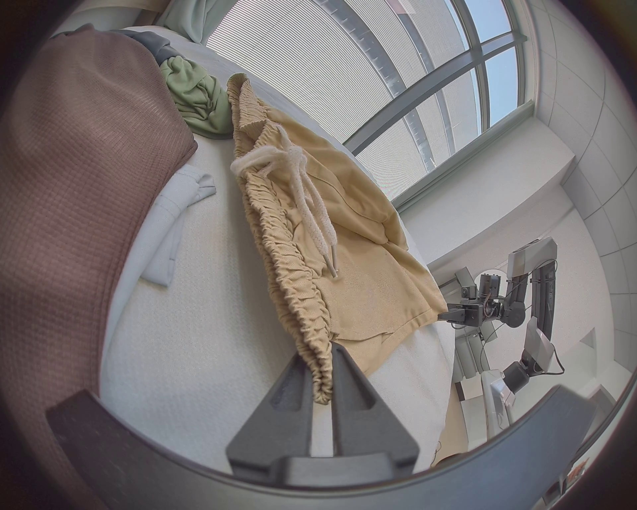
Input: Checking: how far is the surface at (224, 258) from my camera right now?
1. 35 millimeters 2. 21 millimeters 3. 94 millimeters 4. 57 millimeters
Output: 3. 94 millimeters
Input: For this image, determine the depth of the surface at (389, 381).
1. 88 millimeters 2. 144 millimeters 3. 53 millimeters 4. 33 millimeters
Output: 2. 144 millimeters
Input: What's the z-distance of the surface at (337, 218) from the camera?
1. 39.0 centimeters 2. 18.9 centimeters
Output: 2. 18.9 centimeters
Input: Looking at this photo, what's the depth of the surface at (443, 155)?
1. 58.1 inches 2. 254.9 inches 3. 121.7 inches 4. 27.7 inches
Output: 1. 58.1 inches
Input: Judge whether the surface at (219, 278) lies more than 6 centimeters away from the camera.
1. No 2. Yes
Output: 2. Yes
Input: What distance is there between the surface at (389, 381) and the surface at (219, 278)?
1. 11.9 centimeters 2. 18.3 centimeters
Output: 2. 18.3 centimeters
